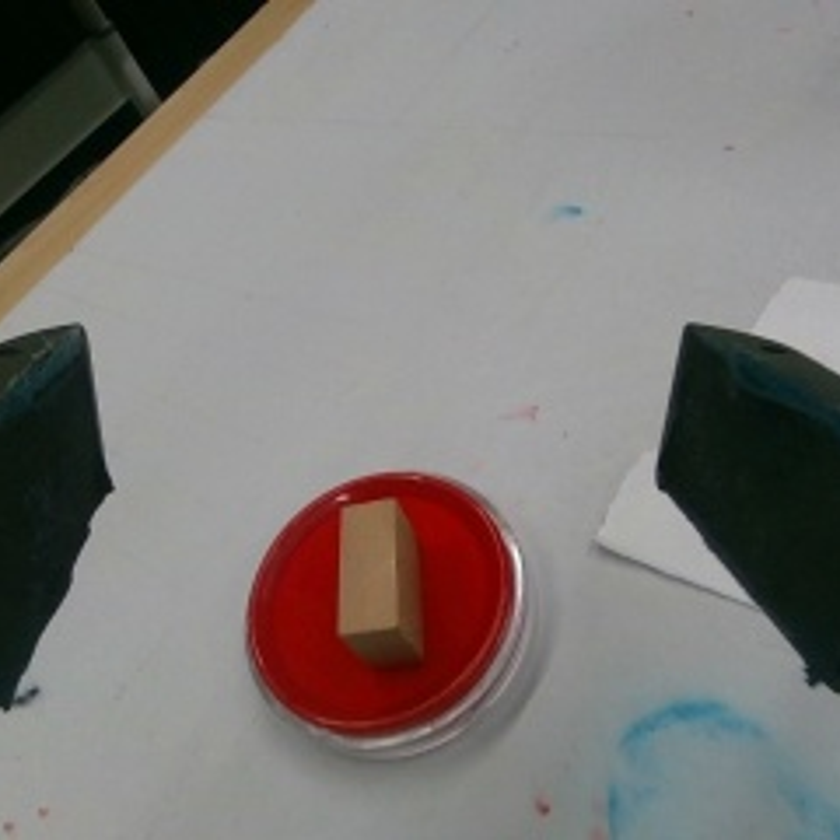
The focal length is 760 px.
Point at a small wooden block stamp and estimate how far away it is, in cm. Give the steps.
Location: (383, 582)
Opposite edges: (379, 498), (379, 666)
Span in the image = 666 - 498 = 168 px
True span ≈ 4.1 cm
Depth = focal length × true span / span in the image = 760 × 4.1 / 168 = 18.5 cm
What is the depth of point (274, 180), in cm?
38.7
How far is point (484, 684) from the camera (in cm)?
18.4
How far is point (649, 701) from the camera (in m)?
0.178
